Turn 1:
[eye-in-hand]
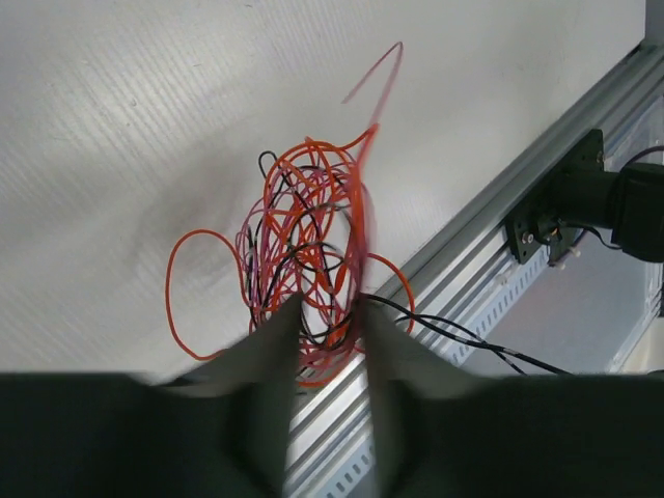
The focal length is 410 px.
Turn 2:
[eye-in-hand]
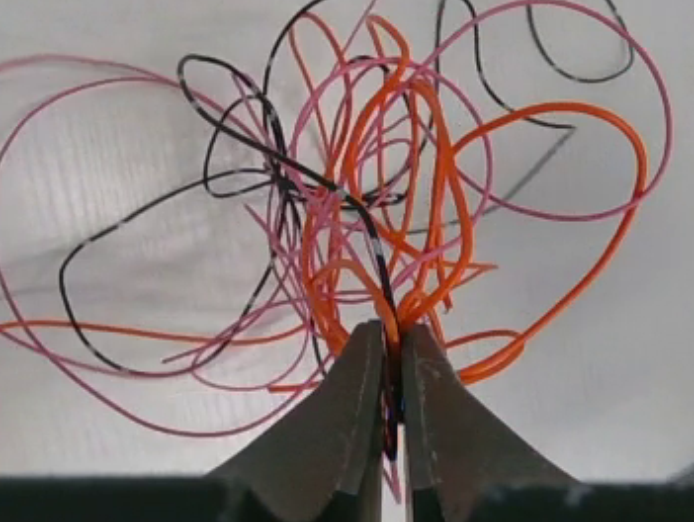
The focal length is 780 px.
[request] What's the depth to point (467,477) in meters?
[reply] 0.076
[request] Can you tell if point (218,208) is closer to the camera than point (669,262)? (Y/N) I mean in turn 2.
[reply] Y
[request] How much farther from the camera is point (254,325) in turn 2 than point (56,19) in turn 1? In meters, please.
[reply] 0.116
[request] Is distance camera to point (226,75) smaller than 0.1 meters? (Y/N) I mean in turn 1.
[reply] N
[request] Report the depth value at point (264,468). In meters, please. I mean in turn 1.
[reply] 0.071
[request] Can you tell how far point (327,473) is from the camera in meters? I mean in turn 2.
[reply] 0.078
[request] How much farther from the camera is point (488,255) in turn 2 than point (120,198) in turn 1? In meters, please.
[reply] 0.129
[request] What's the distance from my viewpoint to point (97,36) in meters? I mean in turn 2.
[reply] 0.270
